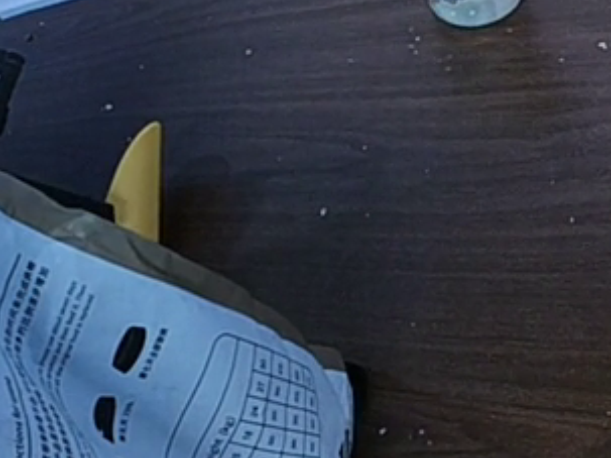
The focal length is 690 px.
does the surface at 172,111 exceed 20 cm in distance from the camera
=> yes
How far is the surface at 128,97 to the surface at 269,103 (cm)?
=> 14.7 cm
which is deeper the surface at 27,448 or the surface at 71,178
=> the surface at 71,178
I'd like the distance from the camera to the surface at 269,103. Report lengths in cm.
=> 51.7 cm
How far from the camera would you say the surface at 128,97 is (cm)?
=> 58.5 cm
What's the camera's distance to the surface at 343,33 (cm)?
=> 52.4 cm
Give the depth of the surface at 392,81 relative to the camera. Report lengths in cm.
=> 48.2 cm
